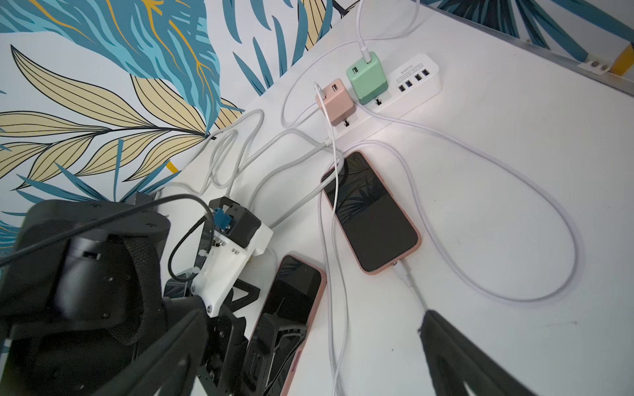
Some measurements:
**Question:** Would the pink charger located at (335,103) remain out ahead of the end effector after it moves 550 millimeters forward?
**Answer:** No.

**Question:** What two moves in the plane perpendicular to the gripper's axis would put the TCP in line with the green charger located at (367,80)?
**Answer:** Go 6.8 centimeters to the right and 8.3 centimeters up.

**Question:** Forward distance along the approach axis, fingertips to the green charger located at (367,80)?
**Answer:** About 25.4 centimeters, forward only.

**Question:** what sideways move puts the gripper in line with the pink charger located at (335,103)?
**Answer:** Looks like 2.9 centimeters to the right.

